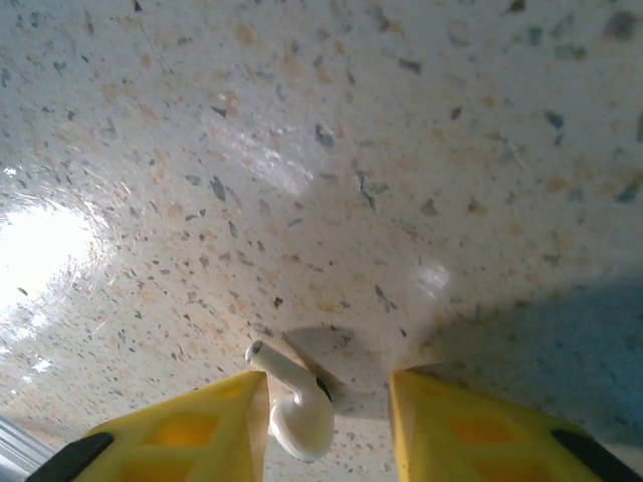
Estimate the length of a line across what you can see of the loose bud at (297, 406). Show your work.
Actual span ~ 2.8 cm
Edges: (279, 352), (315, 459)
Apparent span = sqrt((315 - 279)**2 + (459 - 352)**2) = 113 px
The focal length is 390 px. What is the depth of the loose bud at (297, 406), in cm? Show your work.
Distance = focal length * actual span / apparent span = 390 * 2.8 / 113 = 9.7 cm
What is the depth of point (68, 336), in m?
0.14
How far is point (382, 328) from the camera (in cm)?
8.4
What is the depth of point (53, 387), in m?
0.18
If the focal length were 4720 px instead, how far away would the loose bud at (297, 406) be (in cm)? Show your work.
Distance = focal length * actual span / apparent span = 4720 * 2.8 / 113 = 117.0 cm
